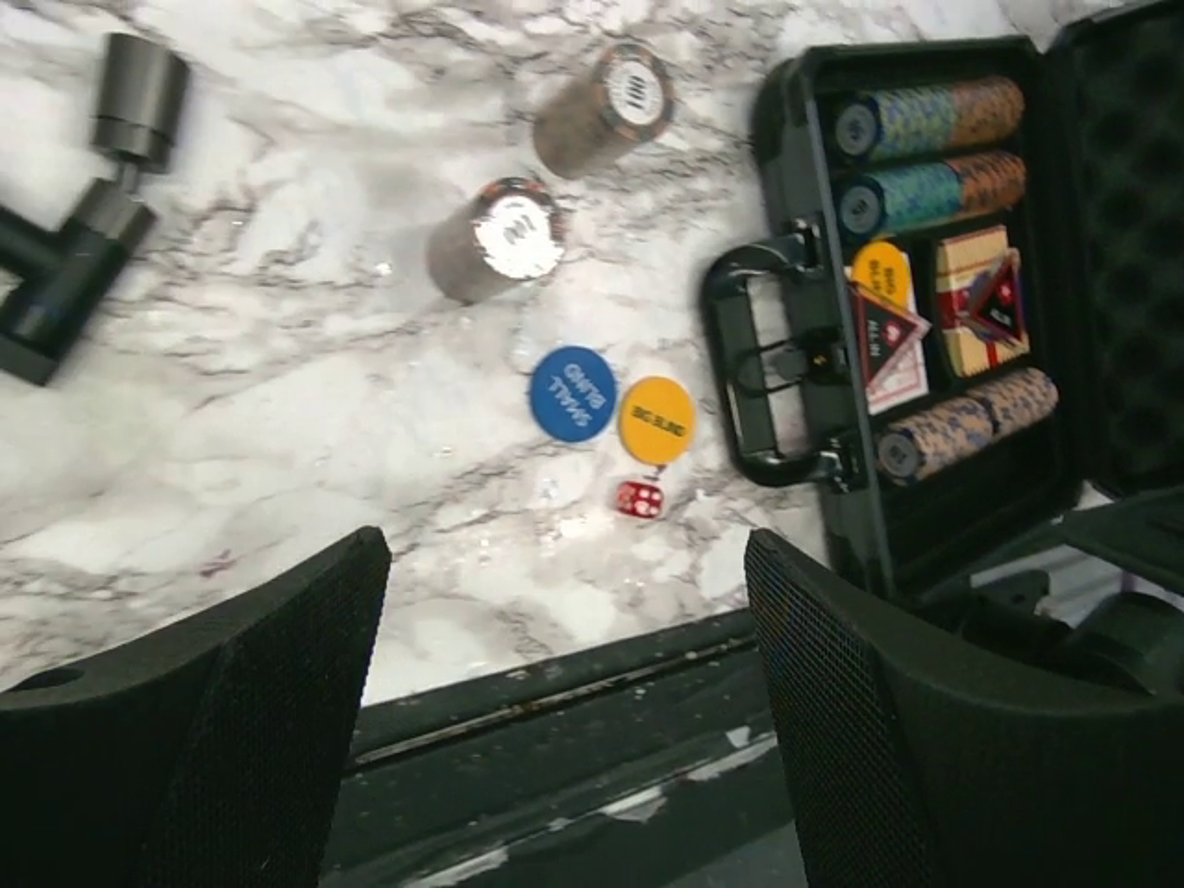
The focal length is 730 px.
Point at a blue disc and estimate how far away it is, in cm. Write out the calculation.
Position in the image: (574, 387)
Edges: (573, 346), (573, 441)
Apparent span = 441 − 346 = 95 px
Real span ≈ 4.8 cm
Depth = focal length × real span / apparent span = 730 × 4.8 / 95 = 36.9 cm
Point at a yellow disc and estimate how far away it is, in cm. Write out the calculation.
Position in the image: (655, 407)
Edges: (657, 378), (657, 465)
Apparent span = 465 − 378 = 87 px
Real span ≈ 4.7 cm
Depth = focal length × real span / apparent span = 730 × 4.7 / 87 = 39.4 cm
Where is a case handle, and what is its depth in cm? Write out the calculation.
Position in the image: (790, 258)
Edges: (714, 375), (840, 351)
Apparent span = √((840 − 714)² + (375 − 351)²) = 128 px
Real span ≈ 6.9 cm
Depth = focal length × real span / apparent span = 730 × 6.9 / 128 = 39.4 cm
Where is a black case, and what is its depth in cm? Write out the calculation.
Position in the image: (1096, 226)
Edges: (942, 43), (942, 579)
Apparent span = 579 − 43 = 536 px
Real span ≈ 32.3 cm
Depth = focal length × real span / apparent span = 730 × 32.3 / 536 = 44.0 cm
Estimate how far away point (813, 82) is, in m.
0.389
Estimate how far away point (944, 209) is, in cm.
43.6
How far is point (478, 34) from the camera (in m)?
0.337
